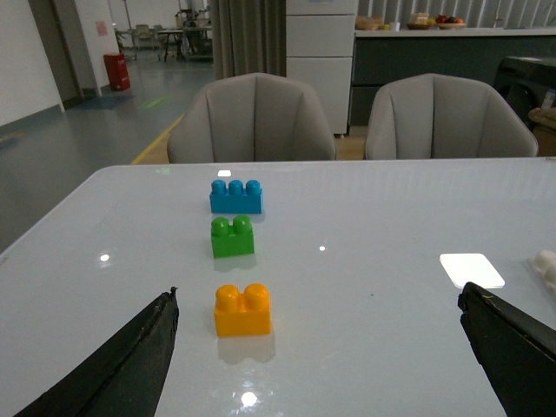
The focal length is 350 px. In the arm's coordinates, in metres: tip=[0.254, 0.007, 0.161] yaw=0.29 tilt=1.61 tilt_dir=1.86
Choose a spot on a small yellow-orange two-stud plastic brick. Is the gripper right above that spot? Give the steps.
Small yellow-orange two-stud plastic brick: pixel (244, 311)
Spot straight below the gripper: below the picture
Gap right in the picture ~ -0.037 m
Gap up in the picture ~ 0.207 m
Picture right, in the arm's axes = (cos(yaw), sin(yaw)) = (cos(0.29), sin(0.29)) = (0.958, 0.286)
Picture up, in the arm's axes = (-sin(yaw), cos(yaw)) = (-0.286, 0.958)
Move = gap right * picture right + gap up * picture up = -0.037 * (0.958, 0.286) + 0.207 * (-0.286, 0.958) = (-0.095, 0.188) m
Goal = tip + move = (0.254, 0.007) + (-0.095, 0.188) = (0.159, 0.195) m
Distance to move = sqrt((-0.095)**2 + 0.188**2) = 0.211 m
Lined up (within 0.02 m)? 0.211 >= 0.02, so no
